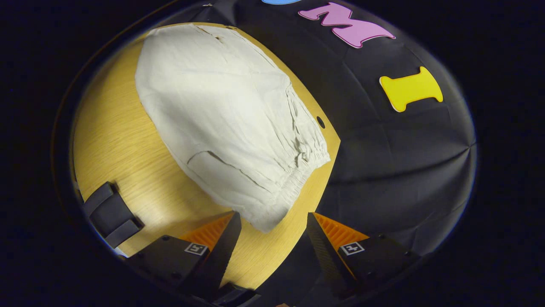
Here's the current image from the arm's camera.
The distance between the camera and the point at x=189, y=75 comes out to 5.6 inches.
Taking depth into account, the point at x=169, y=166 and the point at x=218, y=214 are 3.2 inches apart.
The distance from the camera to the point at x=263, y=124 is 8.7 inches.
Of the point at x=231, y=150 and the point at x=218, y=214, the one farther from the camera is the point at x=231, y=150.
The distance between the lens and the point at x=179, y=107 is 5.0 inches.
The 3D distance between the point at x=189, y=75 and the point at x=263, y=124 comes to 6.2 inches.
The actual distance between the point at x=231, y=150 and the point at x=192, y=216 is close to 4.0 inches.
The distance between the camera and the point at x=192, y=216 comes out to 4.5 inches.
